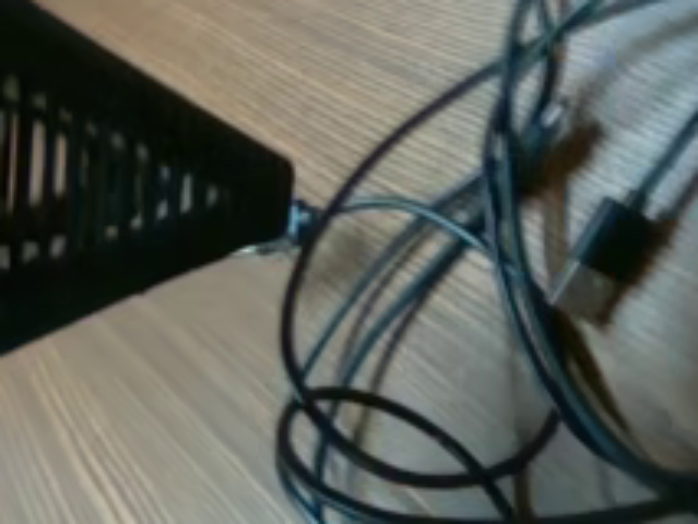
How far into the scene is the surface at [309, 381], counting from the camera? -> 33 centimetres
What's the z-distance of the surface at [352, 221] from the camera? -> 33 centimetres
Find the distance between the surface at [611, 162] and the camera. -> 27 centimetres
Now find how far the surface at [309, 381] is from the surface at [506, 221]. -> 9 centimetres
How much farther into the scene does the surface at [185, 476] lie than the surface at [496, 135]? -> 7 centimetres
